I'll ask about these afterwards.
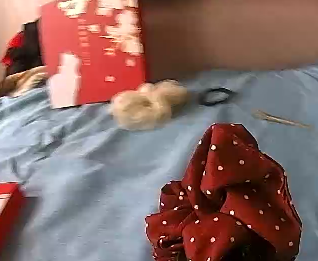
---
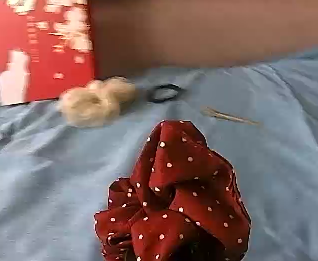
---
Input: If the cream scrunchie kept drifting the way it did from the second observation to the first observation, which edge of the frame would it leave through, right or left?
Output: Right
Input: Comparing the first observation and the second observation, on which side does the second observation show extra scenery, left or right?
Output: Right
